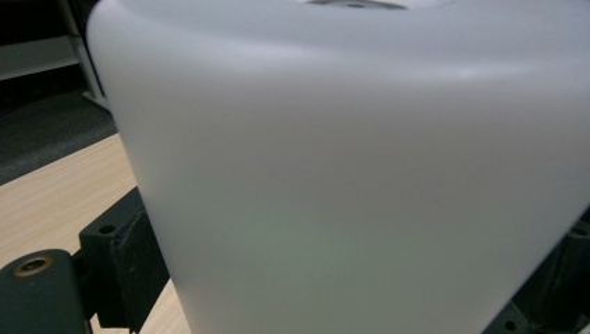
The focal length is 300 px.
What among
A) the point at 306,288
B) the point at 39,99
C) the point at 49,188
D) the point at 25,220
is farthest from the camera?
the point at 39,99

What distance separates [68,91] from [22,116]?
0.348 metres

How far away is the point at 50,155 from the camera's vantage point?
1406 mm

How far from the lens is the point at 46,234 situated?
285mm

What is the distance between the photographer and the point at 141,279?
75mm

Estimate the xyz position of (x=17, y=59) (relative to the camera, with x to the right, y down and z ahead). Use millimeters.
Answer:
(-1454, -564, 1577)

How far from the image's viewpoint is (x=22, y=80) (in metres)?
1.755

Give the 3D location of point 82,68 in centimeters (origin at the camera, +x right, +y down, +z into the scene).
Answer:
(-124.6, -57.6, 176.5)

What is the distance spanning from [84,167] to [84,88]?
2.022 metres

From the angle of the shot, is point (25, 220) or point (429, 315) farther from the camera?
point (25, 220)

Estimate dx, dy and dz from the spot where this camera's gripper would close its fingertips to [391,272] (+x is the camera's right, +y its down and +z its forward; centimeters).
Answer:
(0.5, 1.0, -6.4)

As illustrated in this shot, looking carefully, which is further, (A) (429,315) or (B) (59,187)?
(B) (59,187)

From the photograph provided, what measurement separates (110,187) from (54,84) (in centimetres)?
210.3

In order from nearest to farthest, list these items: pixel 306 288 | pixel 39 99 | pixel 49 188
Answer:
1. pixel 306 288
2. pixel 49 188
3. pixel 39 99

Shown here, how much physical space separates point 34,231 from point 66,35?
1.898 m

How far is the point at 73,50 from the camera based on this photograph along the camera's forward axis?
67.79 inches

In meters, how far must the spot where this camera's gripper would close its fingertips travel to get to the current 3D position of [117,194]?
0.304

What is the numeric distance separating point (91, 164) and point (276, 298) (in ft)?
1.332

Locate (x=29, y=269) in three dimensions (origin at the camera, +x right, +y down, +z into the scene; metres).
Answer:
(-0.056, 0.022, 0.064)

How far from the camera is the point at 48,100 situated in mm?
1856

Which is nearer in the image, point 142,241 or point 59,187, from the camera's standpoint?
point 142,241

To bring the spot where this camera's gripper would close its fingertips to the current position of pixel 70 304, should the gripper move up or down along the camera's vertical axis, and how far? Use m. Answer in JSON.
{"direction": "down", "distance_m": 0.019}

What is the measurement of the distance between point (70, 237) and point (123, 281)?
278 millimetres

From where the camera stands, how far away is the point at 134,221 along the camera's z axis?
0.073 meters

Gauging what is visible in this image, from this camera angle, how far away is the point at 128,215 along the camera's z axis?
7.3 centimetres

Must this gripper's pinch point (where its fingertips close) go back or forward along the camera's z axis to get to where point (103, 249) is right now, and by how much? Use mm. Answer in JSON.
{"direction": "back", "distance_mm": 46}

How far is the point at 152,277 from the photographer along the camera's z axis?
79mm
